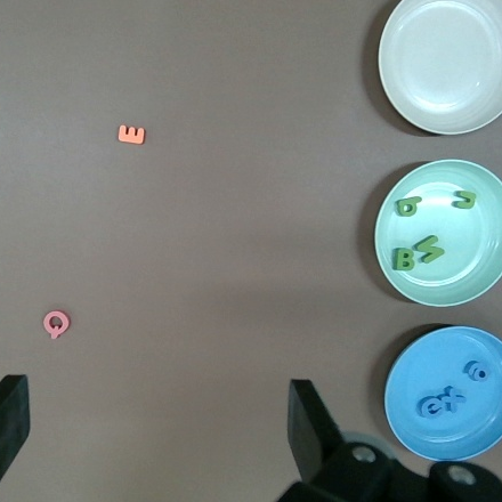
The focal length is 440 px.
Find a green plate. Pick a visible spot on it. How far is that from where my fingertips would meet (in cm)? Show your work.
Where the fingertips would meet: pixel (159, 400), depth ≈ 16.4 cm
Green plate: pixel (469, 267), depth ≈ 61.2 cm
Ahead = object depth - fingertip depth = 61.2 - 16.4 = 44.8 cm
Right of the fingertips ≈ 40.4 cm
Down from the fingertips ≈ -1.4 cm
Straight-line distance = sqrt(ahead^2 + right^2 + down^2) = sqrt(44.8^2 + 40.4^2 + (-1.4)^2) = 60.3 cm
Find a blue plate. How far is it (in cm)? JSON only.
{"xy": [423, 365], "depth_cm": 62.3}
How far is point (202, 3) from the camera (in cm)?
56.3
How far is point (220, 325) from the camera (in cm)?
60.9
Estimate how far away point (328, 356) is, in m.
0.622
